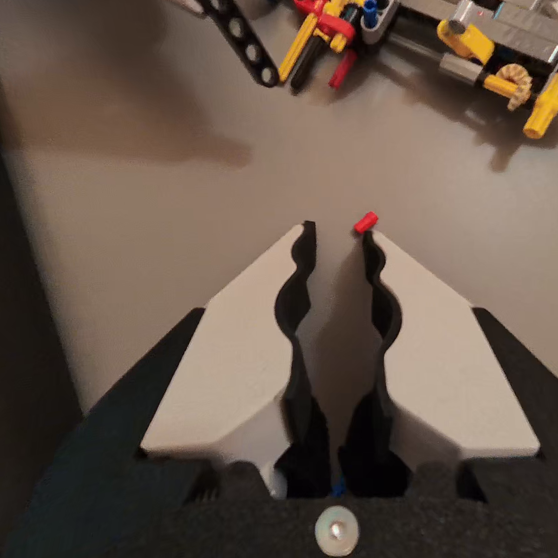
distance from camera to pixel (430,73)?
A) 15.5 cm
B) 23.5 cm
A)
distance from camera to pixel (220,314)?
A) 4.7 cm
B) 9.7 cm
C) 20.0 cm
D) 41.4 cm
B)
distance from camera to pixel (1,338)?
A) 8.4 cm
B) 15.5 cm
C) 4.6 cm
D) 28.6 cm
B)
distance from camera to pixel (354,410)?
A) 14.3 cm
B) 57.0 cm
C) 114.0 cm
D) 28.5 cm
A)
distance from camera to pixel (307,496)?
A) 14.0 cm
B) 29.1 cm
A)
distance from camera to pixel (161,470)?
A) 36.7 cm
B) 20.6 cm
C) 11.6 cm
D) 6.5 cm
D)
